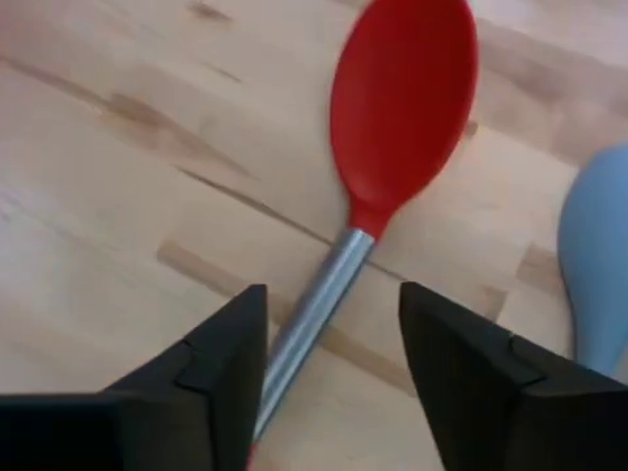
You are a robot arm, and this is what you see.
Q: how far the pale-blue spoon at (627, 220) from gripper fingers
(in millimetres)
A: 158 millimetres
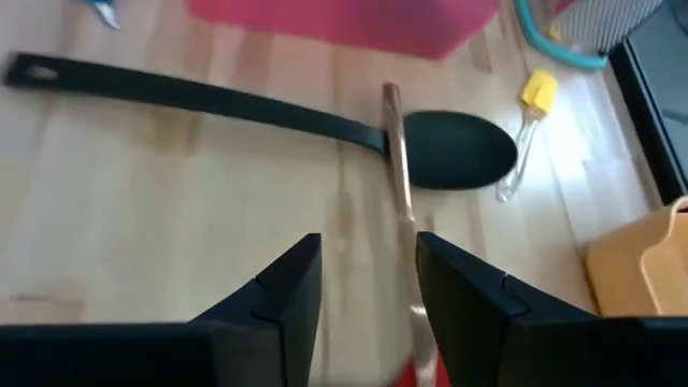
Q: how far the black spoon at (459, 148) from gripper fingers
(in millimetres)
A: 188 millimetres
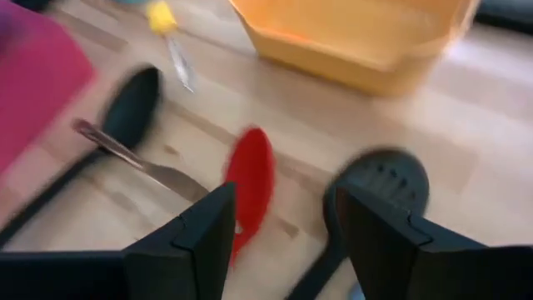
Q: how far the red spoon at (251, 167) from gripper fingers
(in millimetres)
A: 103 millimetres
